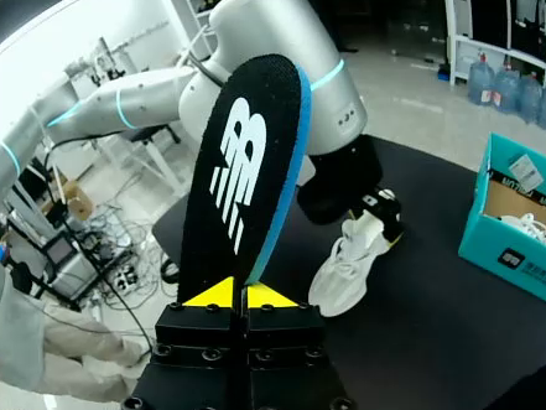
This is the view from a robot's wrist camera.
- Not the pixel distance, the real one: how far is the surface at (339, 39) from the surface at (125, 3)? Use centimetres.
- 377.3 cm
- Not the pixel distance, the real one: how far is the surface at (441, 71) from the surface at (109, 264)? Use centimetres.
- 378.8 cm
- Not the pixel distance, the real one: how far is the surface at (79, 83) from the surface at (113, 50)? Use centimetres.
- 80.2 cm
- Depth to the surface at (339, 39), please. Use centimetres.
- 347.7 cm
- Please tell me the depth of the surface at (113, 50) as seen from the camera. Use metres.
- 2.843 m
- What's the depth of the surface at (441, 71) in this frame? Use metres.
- 2.256 m
